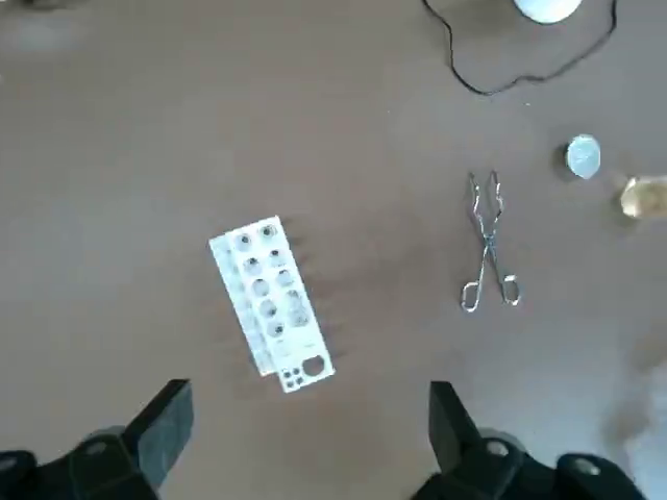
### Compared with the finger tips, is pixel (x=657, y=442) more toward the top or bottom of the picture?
bottom

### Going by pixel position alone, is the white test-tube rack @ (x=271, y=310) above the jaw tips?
yes

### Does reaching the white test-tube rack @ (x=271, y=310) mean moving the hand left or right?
left

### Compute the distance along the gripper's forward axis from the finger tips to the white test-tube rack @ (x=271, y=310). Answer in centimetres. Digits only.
35.4

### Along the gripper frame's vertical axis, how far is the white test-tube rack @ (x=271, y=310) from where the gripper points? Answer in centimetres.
down by 6.5

